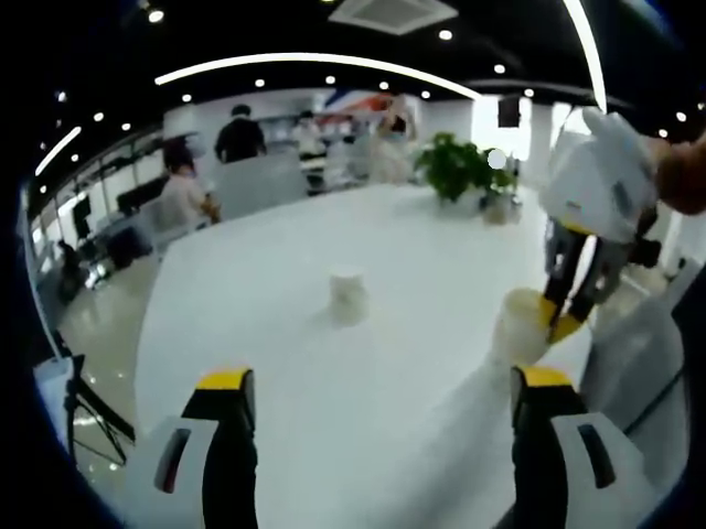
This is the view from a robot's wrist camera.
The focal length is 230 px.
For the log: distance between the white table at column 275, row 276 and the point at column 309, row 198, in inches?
around 28.5 in
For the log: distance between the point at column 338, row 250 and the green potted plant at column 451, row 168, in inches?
around 18.5 in
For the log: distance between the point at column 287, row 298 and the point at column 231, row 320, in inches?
around 4.7 in
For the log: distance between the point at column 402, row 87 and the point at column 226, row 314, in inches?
around 269.5 in
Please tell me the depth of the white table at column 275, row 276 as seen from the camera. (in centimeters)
around 49.1 cm
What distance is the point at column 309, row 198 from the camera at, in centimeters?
around 110.2 cm
